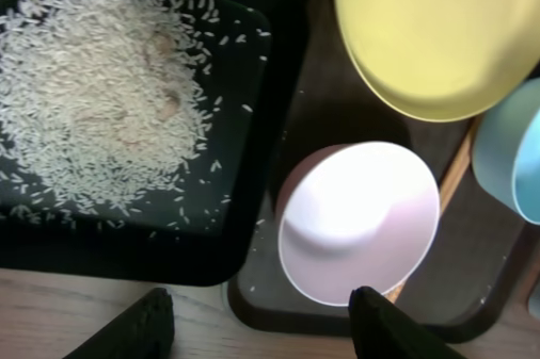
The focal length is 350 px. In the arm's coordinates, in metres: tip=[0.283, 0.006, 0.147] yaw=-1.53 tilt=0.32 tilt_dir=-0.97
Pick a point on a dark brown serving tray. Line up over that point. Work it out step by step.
Dark brown serving tray: pixel (461, 283)
Where the gripper would land: (196, 169)
Gap right in the image ≈ 0.254 m
Gap up in the image ≈ -0.130 m
Image right, in the arm's axes = (cos(yaw), sin(yaw)) = (cos(-1.53), sin(-1.53)) = (0.041, -0.999)
Image up, in the arm's axes = (-sin(yaw), cos(yaw)) = (0.999, 0.041)
Move = gap right × image right + gap up × image up = 0.254 × (0.041, -0.999) + (-0.130) × (0.999, 0.041) = (-0.119, -0.259) m
New position = tip + move = (0.283, 0.006) + (-0.119, -0.259) = (0.164, -0.253) m
Length of the move = √((-0.119)² + (-0.259)²) = 0.285 m
Lined up already (within 0.02 m)? 0.285 ≥ 0.02, so no
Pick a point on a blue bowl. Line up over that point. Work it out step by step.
Blue bowl: pixel (535, 151)
Where the gripper would land: (196, 169)
Gap right in the image ≈ 0.298 m
Gap up in the image ≈ 0.002 m
Image right, in the arm's axes = (cos(yaw), sin(yaw)) = (cos(-1.53), sin(-1.53)) = (0.041, -0.999)
Image up, in the arm's axes = (-sin(yaw), cos(yaw)) = (0.999, 0.041)
Move = gap right × image right + gap up × image up = 0.298 × (0.041, -0.999) + 0.002 × (0.999, 0.041) = (0.014, -0.298) m
New position = tip + move = (0.283, 0.006) + (0.014, -0.298) = (0.297, -0.292) m
Length of the move = √(0.014² + (-0.298)²) = 0.298 m
Lined up already (within 0.02 m)? 0.298 ≥ 0.02, so no
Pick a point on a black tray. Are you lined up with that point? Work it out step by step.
Black tray: pixel (188, 256)
Where the gripper would land: (196, 169)
Gap right in the image ≈ -0.010 m
Gap up in the image ≈ -0.062 m
Image right, in the arm's axes = (cos(yaw), sin(yaw)) = (cos(-1.53), sin(-1.53)) = (0.041, -0.999)
Image up, in the arm's axes = (-sin(yaw), cos(yaw)) = (0.999, 0.041)
Move = gap right × image right + gap up × image up = -0.010 × (0.041, -0.999) + (-0.062) × (0.999, 0.041) = (-0.062, 0.007) m
New position = tip + move = (0.283, 0.006) + (-0.062, 0.007) = (0.221, 0.013) m
Length of the move = √((-0.062)² + 0.007²) = 0.062 m
Lined up (within 0.02 m)? 0.062 ≥ 0.02, so no
